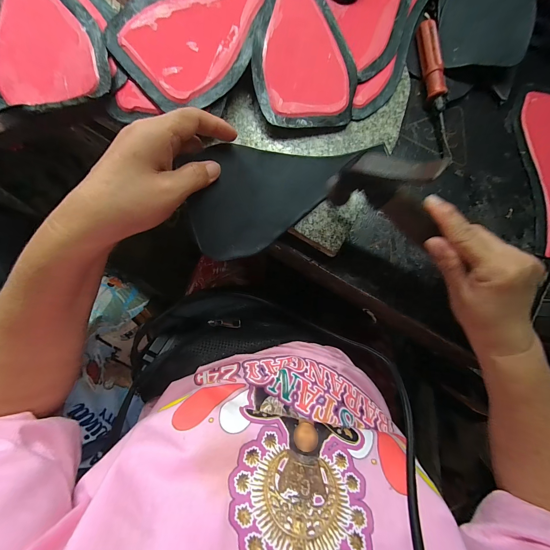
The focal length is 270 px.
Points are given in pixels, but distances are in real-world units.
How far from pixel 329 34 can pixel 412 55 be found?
119 millimetres

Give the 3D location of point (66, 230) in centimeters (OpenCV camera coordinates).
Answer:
(-13.6, -2.9, 17.2)

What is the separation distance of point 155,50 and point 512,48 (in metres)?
0.391

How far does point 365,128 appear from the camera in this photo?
11.62 inches

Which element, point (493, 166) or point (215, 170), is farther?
point (493, 166)

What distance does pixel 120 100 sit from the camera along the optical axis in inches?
9.84

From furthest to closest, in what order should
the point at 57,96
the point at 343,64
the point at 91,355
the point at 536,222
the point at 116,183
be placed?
the point at 91,355 → the point at 536,222 → the point at 343,64 → the point at 57,96 → the point at 116,183

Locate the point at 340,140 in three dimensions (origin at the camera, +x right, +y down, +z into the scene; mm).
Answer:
(71, -148, 291)

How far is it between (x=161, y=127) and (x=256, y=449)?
0.248 meters

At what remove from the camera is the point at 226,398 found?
0.251 meters

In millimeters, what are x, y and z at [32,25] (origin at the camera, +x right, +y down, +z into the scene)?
(-222, -229, 243)

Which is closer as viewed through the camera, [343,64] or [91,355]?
[343,64]

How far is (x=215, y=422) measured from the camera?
21.6cm

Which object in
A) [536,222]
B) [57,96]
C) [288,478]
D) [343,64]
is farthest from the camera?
[536,222]

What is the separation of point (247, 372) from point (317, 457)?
113 millimetres

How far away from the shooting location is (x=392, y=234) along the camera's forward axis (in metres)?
0.302

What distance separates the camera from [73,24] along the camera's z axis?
0.243 meters

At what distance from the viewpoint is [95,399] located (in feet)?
1.353

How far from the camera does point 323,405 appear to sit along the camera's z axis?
0.922ft

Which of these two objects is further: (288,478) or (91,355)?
(91,355)

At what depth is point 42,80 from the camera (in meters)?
0.240

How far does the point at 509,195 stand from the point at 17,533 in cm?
51.9

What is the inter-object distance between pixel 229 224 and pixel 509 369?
0.912ft
